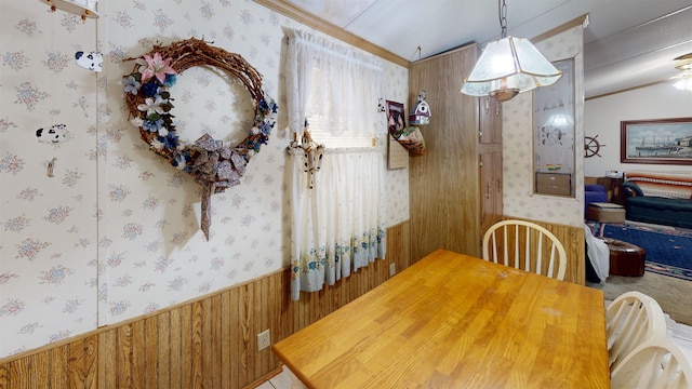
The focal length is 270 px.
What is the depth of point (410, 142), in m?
2.592
